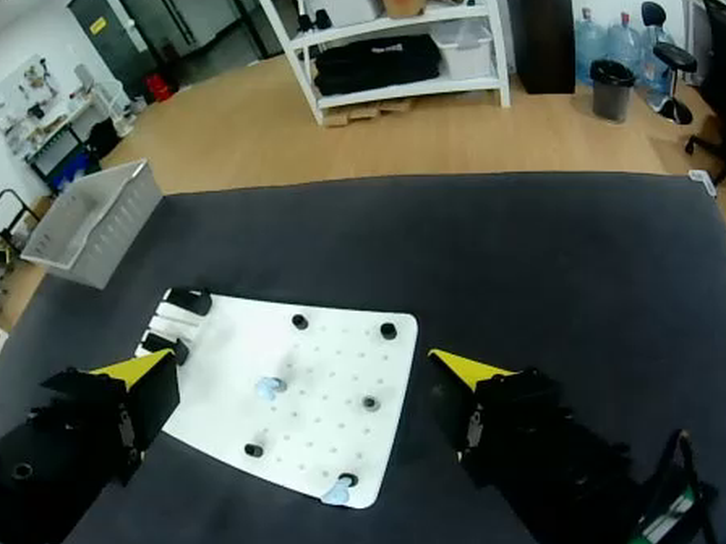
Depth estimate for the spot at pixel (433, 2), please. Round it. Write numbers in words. One hundred thirty-six centimetres.
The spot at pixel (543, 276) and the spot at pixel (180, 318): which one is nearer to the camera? The spot at pixel (543, 276).
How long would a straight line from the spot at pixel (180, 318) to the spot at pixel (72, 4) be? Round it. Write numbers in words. Five hundred forty-seven centimetres.
